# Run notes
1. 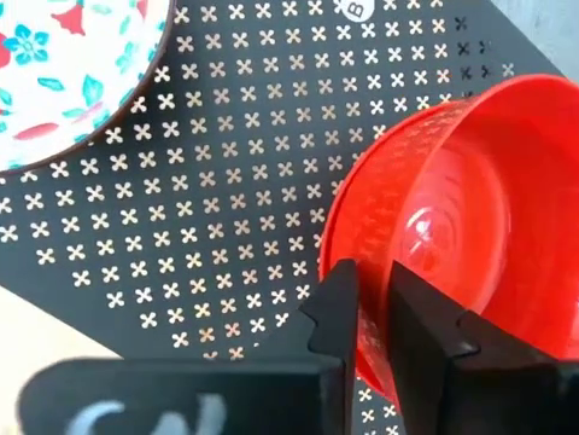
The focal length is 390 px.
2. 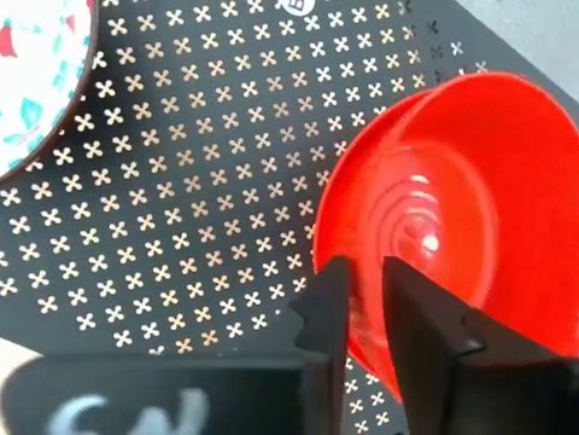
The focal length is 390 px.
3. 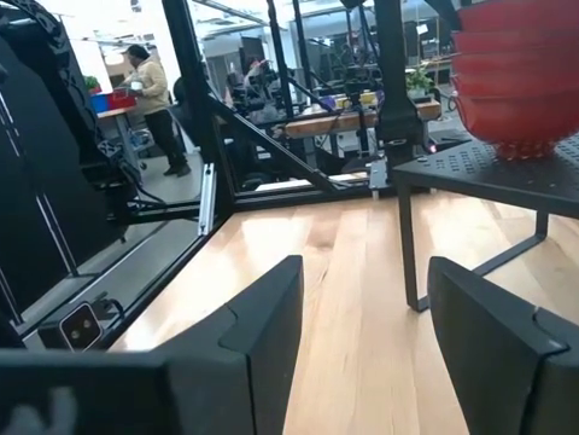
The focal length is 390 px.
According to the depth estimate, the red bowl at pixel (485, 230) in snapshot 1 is 14.9 cm from the camera.
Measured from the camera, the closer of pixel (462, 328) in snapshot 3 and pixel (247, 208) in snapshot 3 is pixel (462, 328) in snapshot 3.
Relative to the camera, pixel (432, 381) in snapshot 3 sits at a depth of 28.9 cm.
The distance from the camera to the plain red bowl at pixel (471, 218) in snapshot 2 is 15.2 cm.
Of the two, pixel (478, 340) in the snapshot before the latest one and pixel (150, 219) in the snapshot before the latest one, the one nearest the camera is pixel (478, 340) in the snapshot before the latest one.
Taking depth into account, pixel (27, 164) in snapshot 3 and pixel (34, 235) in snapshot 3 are 47.1 cm apart.
